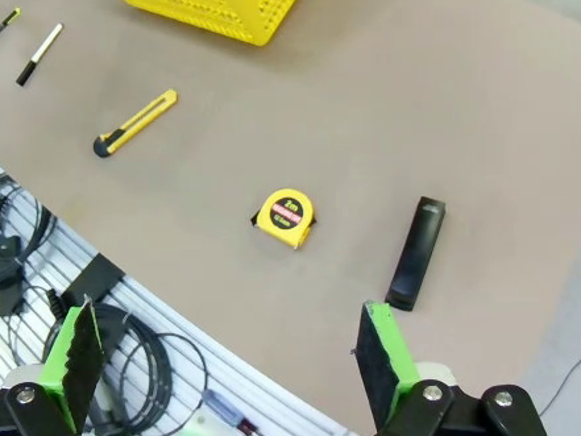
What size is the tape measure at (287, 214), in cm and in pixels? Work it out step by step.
Actual span ≈ 5.7 cm
Edges: (275, 235), (300, 192)
Span in pixels = sqrt((300 - 275)^2 + (235 - 192)^2) = 50 px
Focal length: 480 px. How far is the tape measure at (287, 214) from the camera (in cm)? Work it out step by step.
Distance from the camera = focal length * actual span / span in pixels = 480 * 5.7 / 50 = 54.7 cm
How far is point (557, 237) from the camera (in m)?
0.440
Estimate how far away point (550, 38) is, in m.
0.521
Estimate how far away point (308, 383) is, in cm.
47.7
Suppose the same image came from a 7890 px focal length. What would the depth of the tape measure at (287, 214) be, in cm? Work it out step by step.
Distance from the camera = focal length * actual span / span in pixels = 7890 * 5.7 / 50 = 899.5 cm
